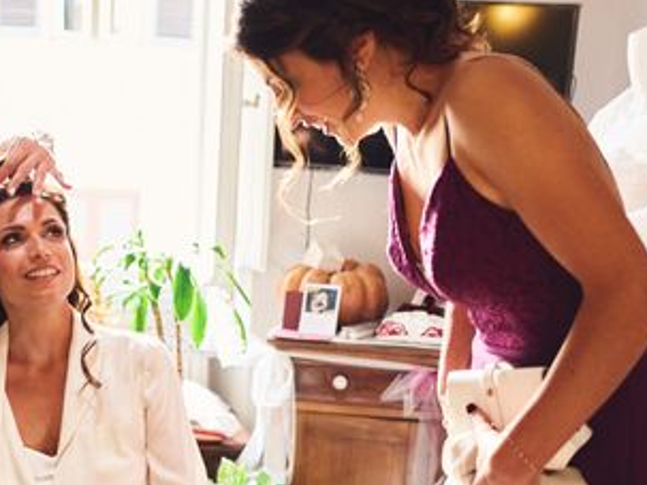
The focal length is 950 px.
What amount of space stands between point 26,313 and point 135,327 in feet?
3.63

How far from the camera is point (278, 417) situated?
273cm

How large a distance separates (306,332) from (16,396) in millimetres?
1343

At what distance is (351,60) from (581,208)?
0.31 meters

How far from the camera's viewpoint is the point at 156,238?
4.11 metres

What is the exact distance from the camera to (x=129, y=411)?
1538 mm

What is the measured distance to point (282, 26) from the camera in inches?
42.5

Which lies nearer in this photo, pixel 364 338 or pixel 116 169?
pixel 364 338

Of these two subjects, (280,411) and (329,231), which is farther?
(329,231)

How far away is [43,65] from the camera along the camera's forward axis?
428 cm

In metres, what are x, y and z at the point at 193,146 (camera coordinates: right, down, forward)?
(-0.51, -0.37, 3.73)

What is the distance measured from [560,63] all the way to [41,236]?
6.95ft

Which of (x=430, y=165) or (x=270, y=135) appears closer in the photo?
(x=430, y=165)

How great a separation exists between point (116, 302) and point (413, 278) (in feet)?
5.44

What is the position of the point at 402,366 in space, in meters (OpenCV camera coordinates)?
(0.22, 0.36, 2.72)

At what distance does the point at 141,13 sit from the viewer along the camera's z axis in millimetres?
4165

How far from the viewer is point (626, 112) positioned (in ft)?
7.69

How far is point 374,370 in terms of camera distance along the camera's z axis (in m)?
2.72

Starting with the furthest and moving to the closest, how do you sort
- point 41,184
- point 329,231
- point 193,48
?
point 193,48 > point 329,231 > point 41,184

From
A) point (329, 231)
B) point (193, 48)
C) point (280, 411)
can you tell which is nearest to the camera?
point (280, 411)

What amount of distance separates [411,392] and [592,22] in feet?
5.05

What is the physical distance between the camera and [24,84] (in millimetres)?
4285

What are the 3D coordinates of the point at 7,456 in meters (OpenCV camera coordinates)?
(-0.50, 0.34, 1.47)
